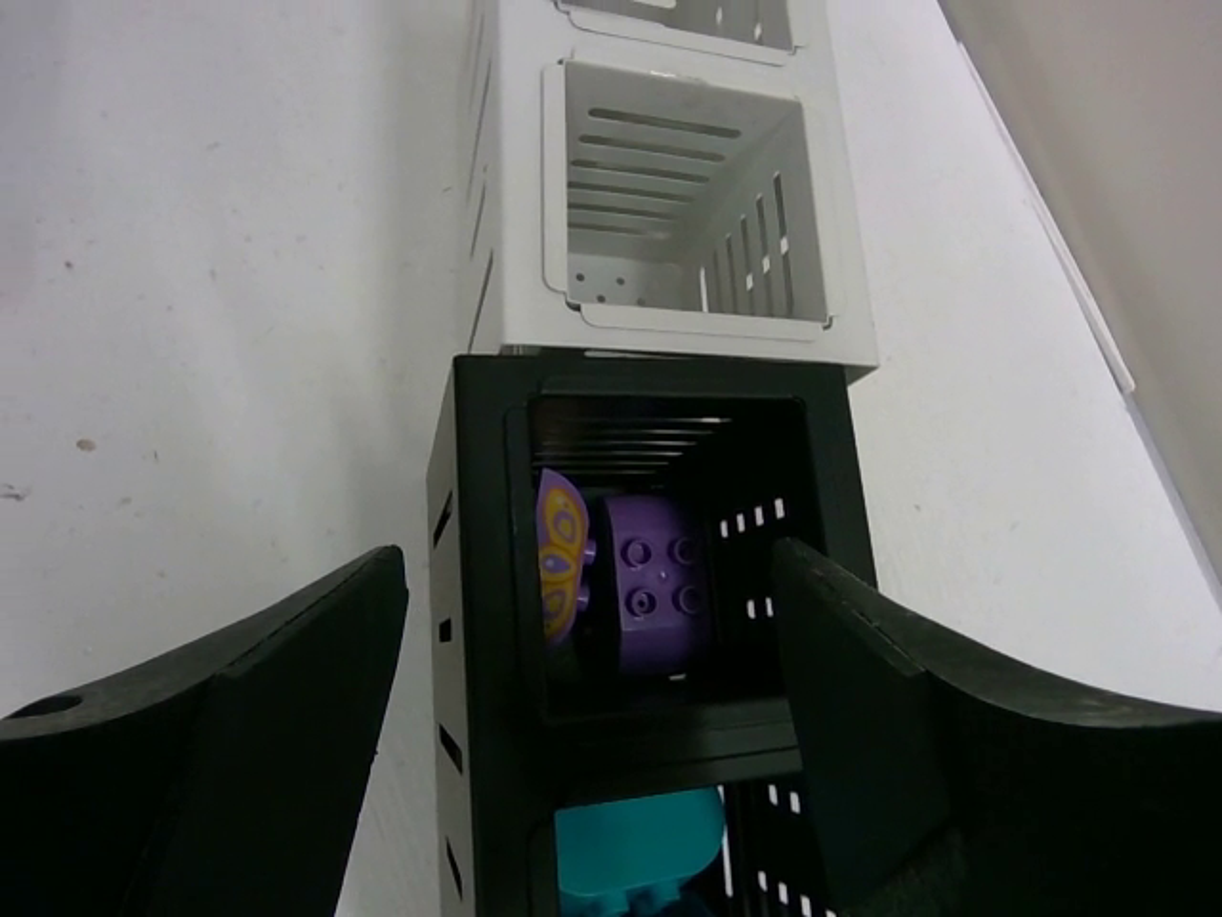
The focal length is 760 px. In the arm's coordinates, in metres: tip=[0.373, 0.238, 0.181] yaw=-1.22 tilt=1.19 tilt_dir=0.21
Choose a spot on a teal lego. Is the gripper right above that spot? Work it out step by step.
Teal lego: pixel (638, 841)
Where the gripper would land: (556, 579)
Error right in the picture ≈ 0.038 m
Error up in the picture ≈ -0.066 m
Picture right, in the arm's axes = (cos(yaw), sin(yaw)) = (cos(-1.22), sin(-1.22)) = (0.344, -0.939)
Picture up, in the arm's axes = (-sin(yaw), cos(yaw)) = (0.939, 0.344)
Move = error right · picture right + error up · picture up = 0.038 · (0.344, -0.939) + (-0.066) · (0.939, 0.344) = (-0.049, -0.058) m
Goal = tip + move = (0.373, 0.238) + (-0.049, -0.058) = (0.324, 0.180) m
Distance to move = √((-0.049)² + (-0.058)²) = 0.076 m
Lined up (within 0.02 m)? 0.076 ≥ 0.02, so no
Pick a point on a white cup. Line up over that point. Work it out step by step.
White cup: pixel (678, 193)
Where the gripper would land: (556, 579)
Error right in the picture ≈ 0.055 m
Error up in the picture ≈ 0.148 m
Picture right, in the arm's axes = (cos(yaw), sin(yaw)) = (cos(-1.22), sin(-1.22)) = (0.344, -0.939)
Picture up, in the arm's axes = (-sin(yaw), cos(yaw)) = (0.939, 0.344)
Move = error right · picture right + error up · picture up = 0.055 · (0.344, -0.939) + 0.148 · (0.939, 0.344) = (0.158, -0.001) m
Goal = tip + move = (0.373, 0.238) + (0.158, -0.001) = (0.531, 0.237) m
Distance to move = √(0.158² + (-0.001)²) = 0.158 m
Lined up before the move (within 0.02 m)? 0.158 ≥ 0.02, so no
